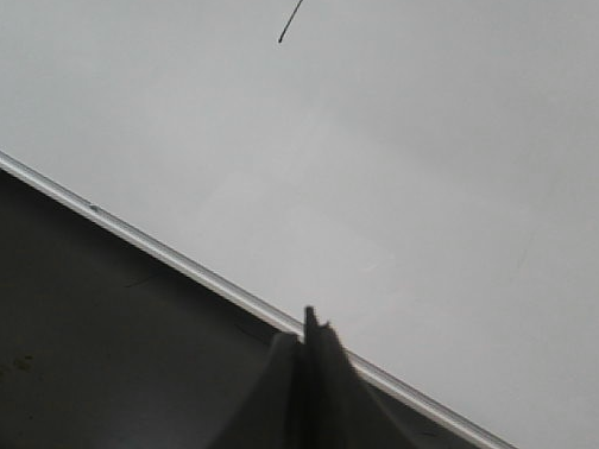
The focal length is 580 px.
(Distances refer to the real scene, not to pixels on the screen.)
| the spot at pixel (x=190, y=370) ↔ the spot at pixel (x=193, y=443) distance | 14.3 cm |
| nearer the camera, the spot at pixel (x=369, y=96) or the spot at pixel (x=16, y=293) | The spot at pixel (x=369, y=96) |
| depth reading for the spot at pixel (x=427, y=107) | 40.2 cm |
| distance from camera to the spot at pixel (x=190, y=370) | 120.7 cm |
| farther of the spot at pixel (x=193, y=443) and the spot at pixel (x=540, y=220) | The spot at pixel (x=193, y=443) |
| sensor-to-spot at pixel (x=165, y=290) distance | 128.2 cm |
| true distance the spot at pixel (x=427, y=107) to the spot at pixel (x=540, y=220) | 10.8 cm |
